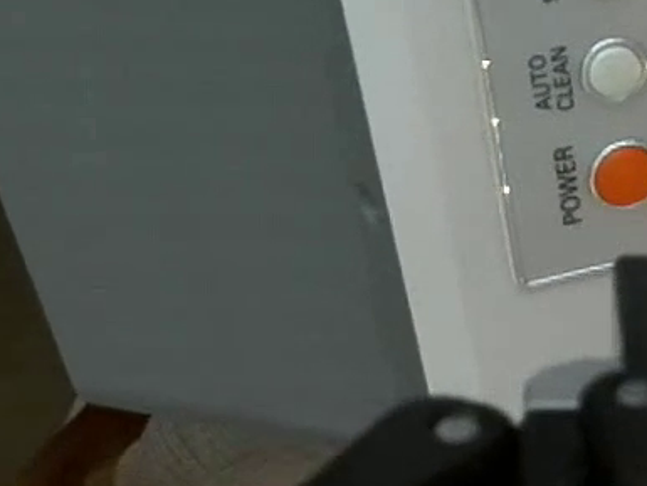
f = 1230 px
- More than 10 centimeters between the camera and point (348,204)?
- yes
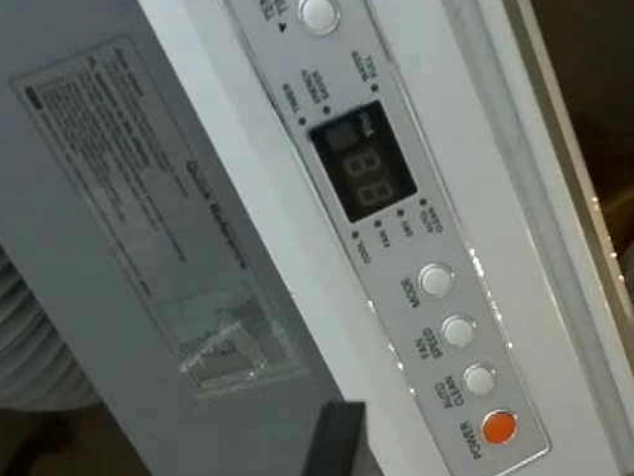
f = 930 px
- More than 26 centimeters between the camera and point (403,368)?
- yes
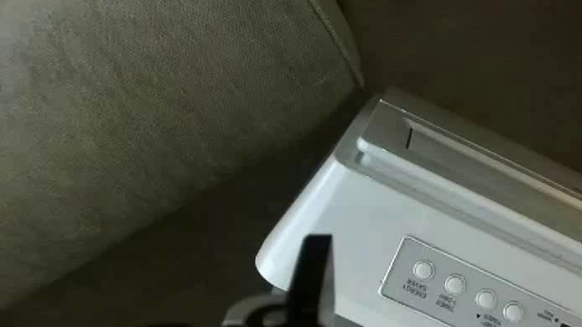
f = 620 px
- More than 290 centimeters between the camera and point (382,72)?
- no
